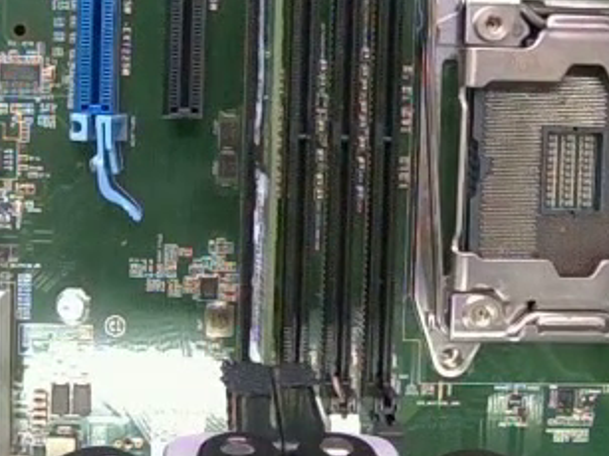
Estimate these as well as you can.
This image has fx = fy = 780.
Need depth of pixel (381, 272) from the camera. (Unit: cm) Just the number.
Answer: 19.5
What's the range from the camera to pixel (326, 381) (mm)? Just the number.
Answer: 194
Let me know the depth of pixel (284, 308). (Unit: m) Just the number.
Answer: 0.192
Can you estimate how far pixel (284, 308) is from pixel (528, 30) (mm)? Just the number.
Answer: 90
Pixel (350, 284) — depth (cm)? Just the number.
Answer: 19.4
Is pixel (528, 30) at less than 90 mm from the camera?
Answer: No.
